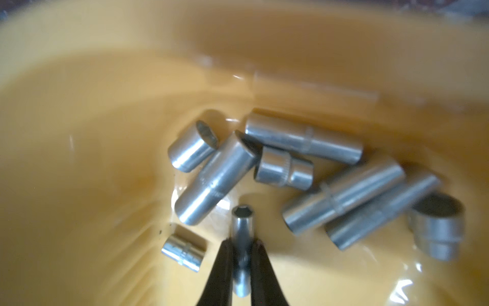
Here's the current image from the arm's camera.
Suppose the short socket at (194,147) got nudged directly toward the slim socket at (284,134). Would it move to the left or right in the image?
Right.
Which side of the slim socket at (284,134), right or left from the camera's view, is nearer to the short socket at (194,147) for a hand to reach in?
Left.
